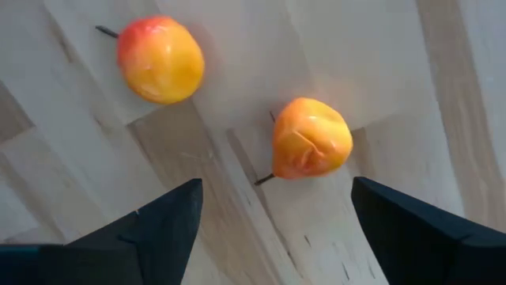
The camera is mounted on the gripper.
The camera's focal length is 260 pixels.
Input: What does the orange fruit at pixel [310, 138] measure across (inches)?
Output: I'd put it at 1.1 inches.
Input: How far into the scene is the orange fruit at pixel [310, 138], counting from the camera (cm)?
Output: About 8.8 centimetres.
